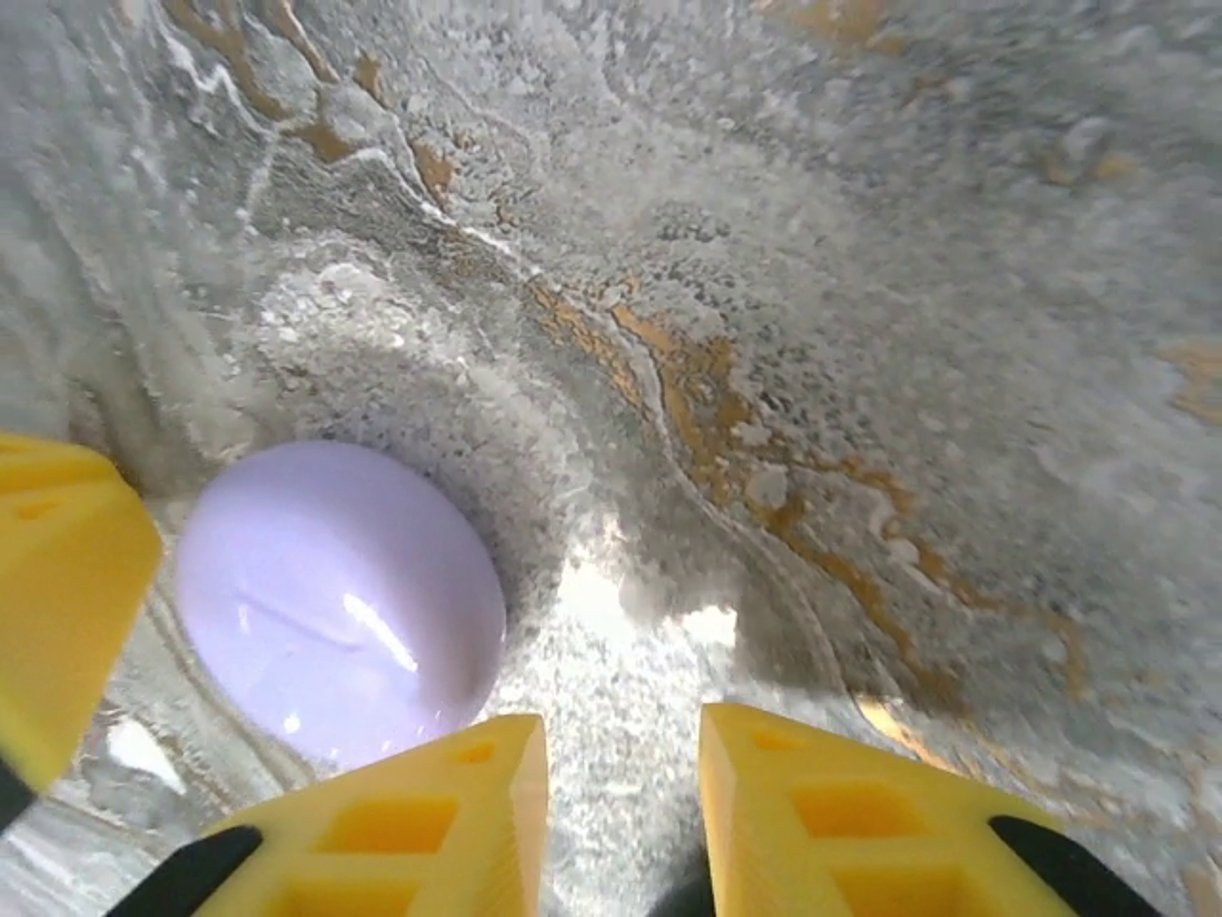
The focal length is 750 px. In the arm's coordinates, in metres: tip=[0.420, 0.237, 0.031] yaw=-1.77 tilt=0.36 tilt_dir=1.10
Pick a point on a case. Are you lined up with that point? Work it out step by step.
Case: at (344, 602)
Spot straight below the gripper: (656, 673)
Gap right in the image ≈ -0.034 m
Gap up in the image ≈ 0.018 m
Image right, in the arm's axes = (cos(yaw), sin(yaw)) = (cos(-1.77), sin(-1.77)) = (-0.198, -0.980)
Image up, in the arm's axes = (-sin(yaw), cos(yaw)) = (0.980, -0.198)
Move = gap right × image right + gap up × image up = -0.034 × (-0.198, -0.980) + 0.018 × (0.980, -0.198) = (0.024, 0.030) m
Goal = tip + move = (0.420, 0.237) + (0.024, 0.030) = (0.444, 0.267) m
Length of the move = √(0.024² + 0.030²) = 0.038 m
Lined up (within 0.02 m)? 0.038 ≥ 0.02, so no
